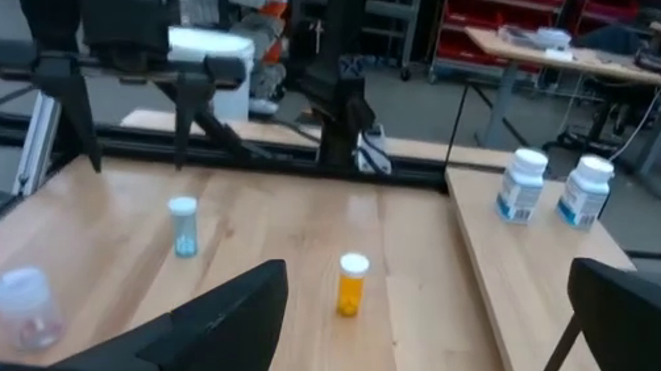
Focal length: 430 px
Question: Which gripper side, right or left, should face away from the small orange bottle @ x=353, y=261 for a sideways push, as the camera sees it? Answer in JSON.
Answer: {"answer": "right"}

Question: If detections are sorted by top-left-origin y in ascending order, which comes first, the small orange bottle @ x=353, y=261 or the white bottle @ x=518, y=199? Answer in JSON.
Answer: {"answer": "the white bottle"}

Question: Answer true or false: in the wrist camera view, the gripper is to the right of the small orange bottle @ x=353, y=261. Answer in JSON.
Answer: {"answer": "true"}

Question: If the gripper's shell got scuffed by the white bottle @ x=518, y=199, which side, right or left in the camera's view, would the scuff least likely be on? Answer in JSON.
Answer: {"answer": "left"}

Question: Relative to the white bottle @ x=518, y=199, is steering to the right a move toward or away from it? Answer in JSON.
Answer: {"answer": "toward"}

